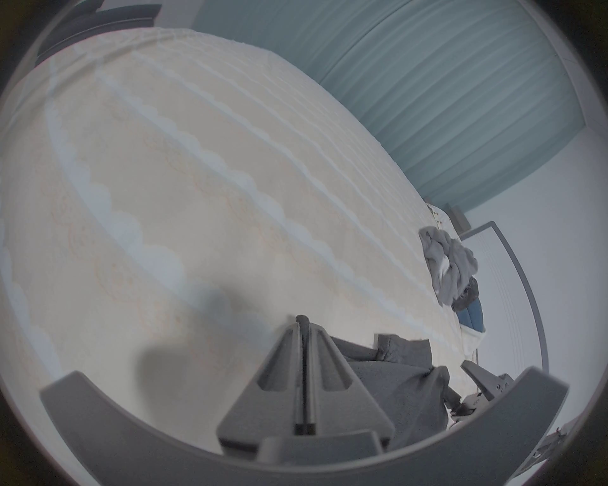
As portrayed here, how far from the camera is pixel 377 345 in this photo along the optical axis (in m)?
0.130

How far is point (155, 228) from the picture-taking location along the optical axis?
0.068 m

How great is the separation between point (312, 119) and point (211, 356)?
1.215 ft

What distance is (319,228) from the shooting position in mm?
146

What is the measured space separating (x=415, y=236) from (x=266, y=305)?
415mm

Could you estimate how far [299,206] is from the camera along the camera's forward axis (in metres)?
0.142

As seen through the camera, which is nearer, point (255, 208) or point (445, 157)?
point (255, 208)

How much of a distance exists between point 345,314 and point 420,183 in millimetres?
1614

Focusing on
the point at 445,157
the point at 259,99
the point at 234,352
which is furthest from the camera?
the point at 445,157

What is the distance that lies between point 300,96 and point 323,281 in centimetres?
44.9

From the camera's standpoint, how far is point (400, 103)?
86.3cm

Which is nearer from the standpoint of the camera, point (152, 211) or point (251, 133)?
point (152, 211)

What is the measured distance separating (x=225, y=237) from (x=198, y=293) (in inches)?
1.40

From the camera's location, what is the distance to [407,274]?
232 millimetres

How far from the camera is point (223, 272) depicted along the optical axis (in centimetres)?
8.3

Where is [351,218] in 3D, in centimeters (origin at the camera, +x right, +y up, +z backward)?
(5.8, 3.0, -19.0)

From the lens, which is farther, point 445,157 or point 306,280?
point 445,157

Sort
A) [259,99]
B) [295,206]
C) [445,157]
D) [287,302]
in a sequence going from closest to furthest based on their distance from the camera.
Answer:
[287,302]
[295,206]
[259,99]
[445,157]

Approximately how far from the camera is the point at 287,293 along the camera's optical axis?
10.1 centimetres

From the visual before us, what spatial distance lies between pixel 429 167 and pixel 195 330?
1.663 m

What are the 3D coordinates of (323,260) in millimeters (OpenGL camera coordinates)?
(17, -14, -133)

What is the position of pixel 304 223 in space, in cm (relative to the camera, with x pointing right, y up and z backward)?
(0.1, 1.6, -13.7)

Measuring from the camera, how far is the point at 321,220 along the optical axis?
0.153 m
